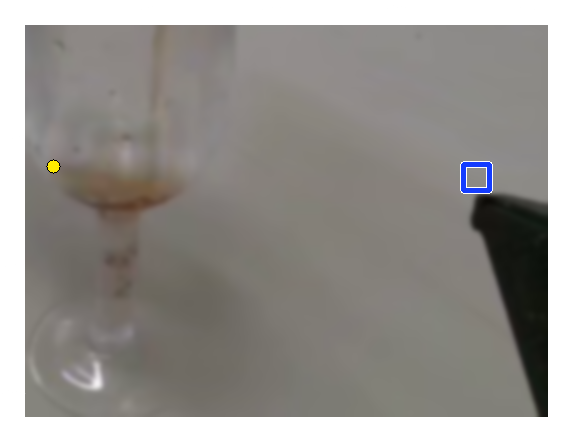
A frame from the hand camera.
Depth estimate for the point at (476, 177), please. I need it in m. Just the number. 0.472
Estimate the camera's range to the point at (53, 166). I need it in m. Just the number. 0.217
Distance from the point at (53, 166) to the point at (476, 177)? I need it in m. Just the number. 0.315
